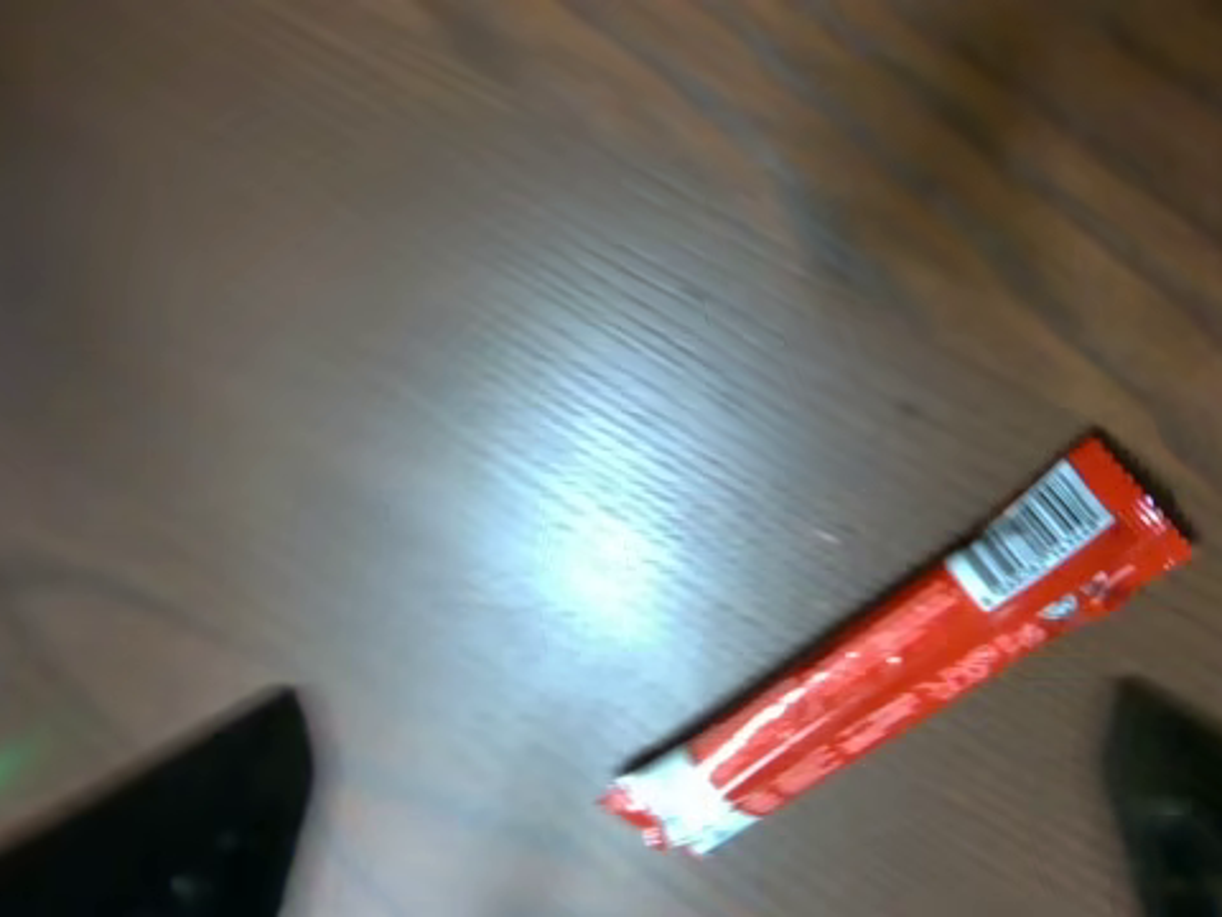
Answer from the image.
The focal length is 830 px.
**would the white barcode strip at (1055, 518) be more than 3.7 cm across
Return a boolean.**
false

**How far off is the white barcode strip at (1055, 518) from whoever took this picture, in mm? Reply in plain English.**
Relative to the camera, the white barcode strip at (1055, 518) sits at a depth of 176 mm.

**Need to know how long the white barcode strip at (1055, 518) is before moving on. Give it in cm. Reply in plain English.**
At its longest, the white barcode strip at (1055, 518) measures roughly 3.4 cm.

